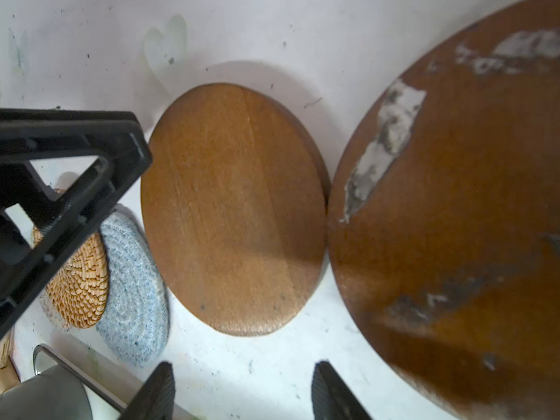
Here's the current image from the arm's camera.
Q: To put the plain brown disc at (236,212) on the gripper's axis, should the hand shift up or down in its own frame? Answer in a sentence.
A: Move the gripper up.
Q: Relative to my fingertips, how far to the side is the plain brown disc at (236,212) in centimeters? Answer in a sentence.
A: It's 0.1 cm left.
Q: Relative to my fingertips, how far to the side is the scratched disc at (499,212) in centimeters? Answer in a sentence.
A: It's 6.8 cm right.
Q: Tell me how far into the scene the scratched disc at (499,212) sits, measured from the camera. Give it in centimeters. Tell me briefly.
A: Close to 7.3 cm.
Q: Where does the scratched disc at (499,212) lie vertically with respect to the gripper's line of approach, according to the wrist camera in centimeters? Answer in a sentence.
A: Offset is 5.6 cm up.
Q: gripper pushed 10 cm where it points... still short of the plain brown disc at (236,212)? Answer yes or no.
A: no
